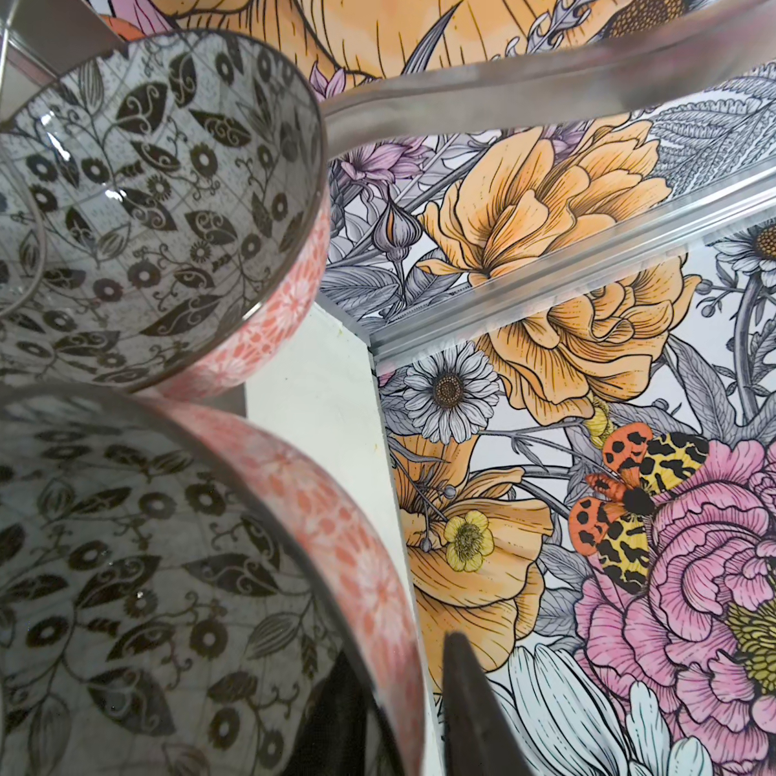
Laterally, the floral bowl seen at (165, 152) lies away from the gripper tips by 8.5 cm left.
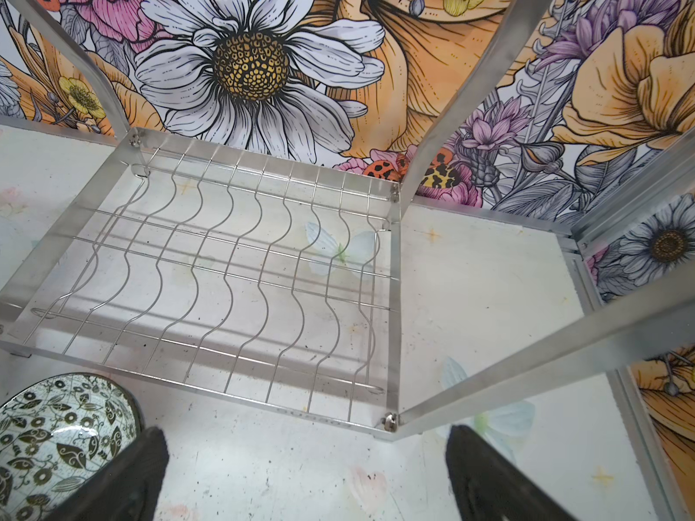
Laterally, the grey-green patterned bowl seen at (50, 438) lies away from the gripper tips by 21.4 cm left.
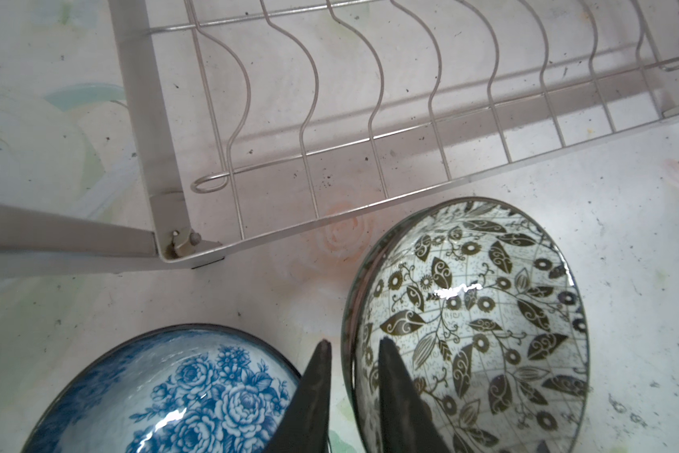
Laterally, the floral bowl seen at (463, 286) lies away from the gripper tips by 5.6 cm right.
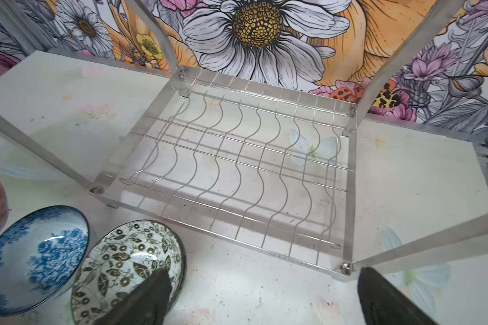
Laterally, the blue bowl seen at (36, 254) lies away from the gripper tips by 32.0 cm left.
